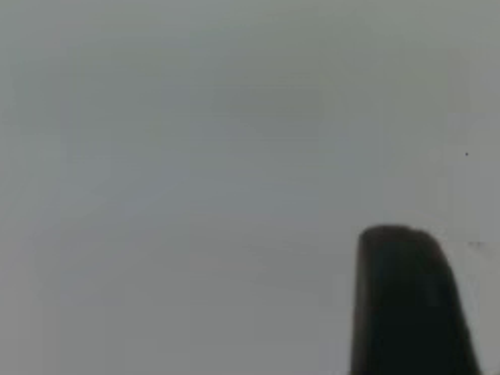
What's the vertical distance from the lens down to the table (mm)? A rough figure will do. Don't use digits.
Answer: four hundred seventy-one millimetres
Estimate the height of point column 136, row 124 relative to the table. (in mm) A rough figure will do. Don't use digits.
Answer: zero millimetres
